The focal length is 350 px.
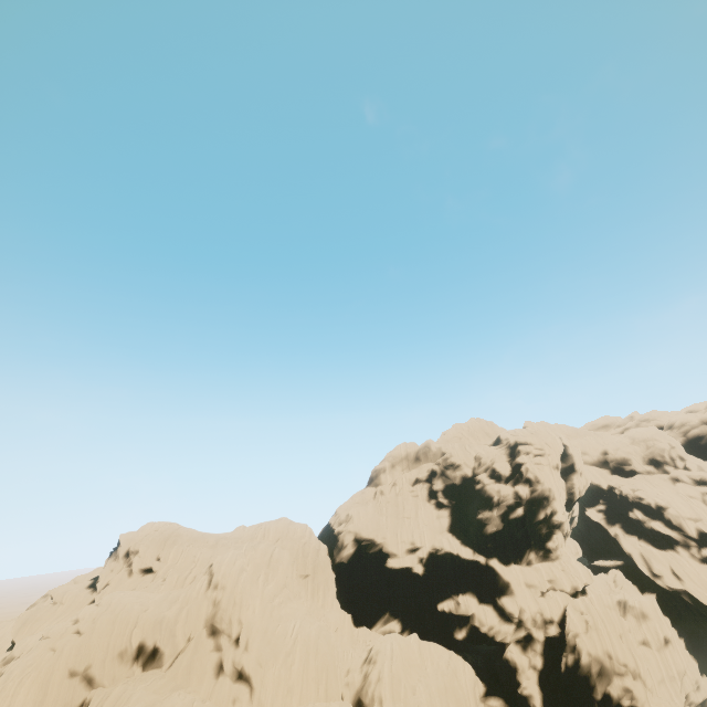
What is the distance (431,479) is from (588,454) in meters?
37.4

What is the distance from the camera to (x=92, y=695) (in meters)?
29.8

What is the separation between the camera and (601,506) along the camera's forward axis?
6306cm

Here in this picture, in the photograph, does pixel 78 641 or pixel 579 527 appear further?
pixel 579 527

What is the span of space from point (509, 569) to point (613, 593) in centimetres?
1567

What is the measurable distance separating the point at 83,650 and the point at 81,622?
3308mm

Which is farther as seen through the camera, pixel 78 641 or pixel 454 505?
pixel 454 505

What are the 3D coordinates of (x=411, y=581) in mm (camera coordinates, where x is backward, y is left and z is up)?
(-50344, -8260, -32487)

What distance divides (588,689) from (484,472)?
25612 millimetres

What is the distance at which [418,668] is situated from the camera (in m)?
39.0

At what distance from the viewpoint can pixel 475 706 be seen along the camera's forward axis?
37875 millimetres

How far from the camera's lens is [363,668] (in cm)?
3791

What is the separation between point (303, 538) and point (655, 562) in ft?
167

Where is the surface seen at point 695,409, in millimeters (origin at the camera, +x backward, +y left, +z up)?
(-76250, -73748, -12033)

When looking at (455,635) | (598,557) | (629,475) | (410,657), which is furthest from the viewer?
(629,475)

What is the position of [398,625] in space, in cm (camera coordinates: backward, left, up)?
(-4753, -602, -3661)

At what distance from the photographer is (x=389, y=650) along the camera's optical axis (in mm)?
37875

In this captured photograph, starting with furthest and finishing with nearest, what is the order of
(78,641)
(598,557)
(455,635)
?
(598,557), (455,635), (78,641)

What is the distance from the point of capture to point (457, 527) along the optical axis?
53.6m

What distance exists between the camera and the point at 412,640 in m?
41.8

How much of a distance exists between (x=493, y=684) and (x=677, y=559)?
32.6 meters

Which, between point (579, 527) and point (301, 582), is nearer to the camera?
point (301, 582)

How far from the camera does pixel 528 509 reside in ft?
160
